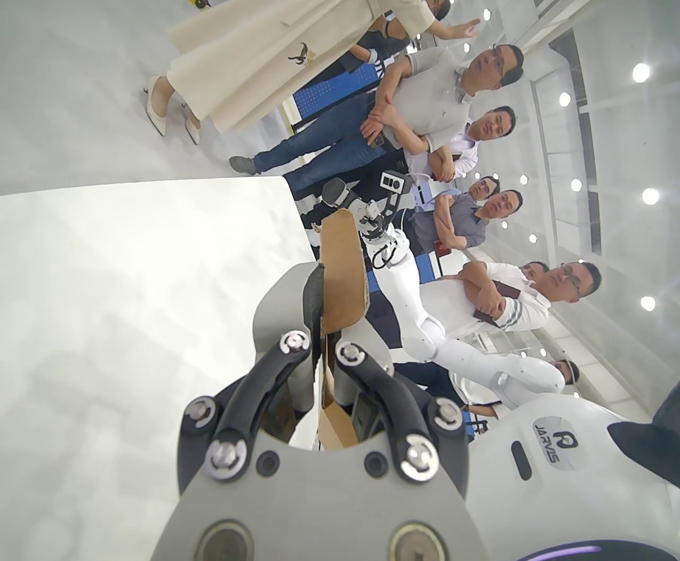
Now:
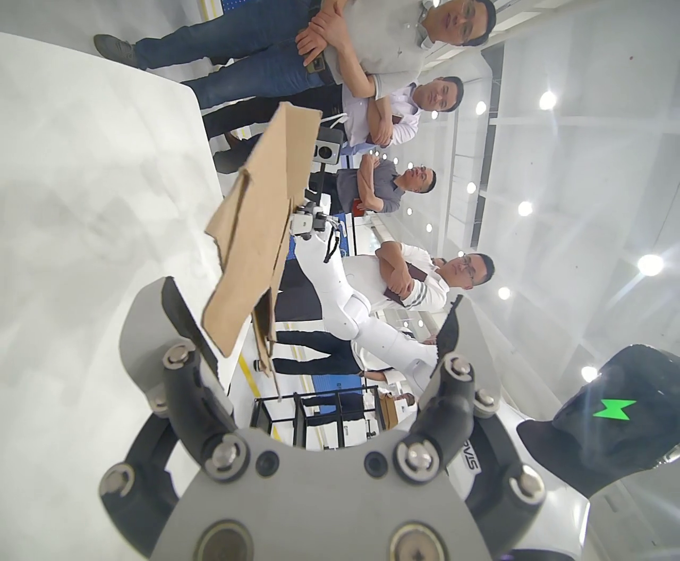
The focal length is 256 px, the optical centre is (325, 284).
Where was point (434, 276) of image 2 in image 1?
[529, 292]
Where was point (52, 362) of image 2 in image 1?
[228, 352]
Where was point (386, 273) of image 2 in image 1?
[472, 294]
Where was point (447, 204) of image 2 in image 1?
[550, 208]
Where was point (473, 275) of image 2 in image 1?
[578, 286]
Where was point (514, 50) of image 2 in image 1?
[587, 33]
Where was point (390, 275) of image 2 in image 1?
[476, 295]
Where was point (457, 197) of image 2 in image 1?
[561, 199]
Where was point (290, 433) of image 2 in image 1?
hidden
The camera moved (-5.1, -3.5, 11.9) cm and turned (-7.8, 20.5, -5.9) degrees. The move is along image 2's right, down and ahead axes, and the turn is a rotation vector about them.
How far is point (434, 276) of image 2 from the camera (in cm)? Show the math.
In image 1: (529, 292)
Lens distortion: too large to triangulate
Depth by eye ≈ 127.1 cm
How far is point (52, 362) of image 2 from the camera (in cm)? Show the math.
In image 1: (228, 352)
Lens distortion: too large to triangulate
Depth by eye ≈ 20.5 cm
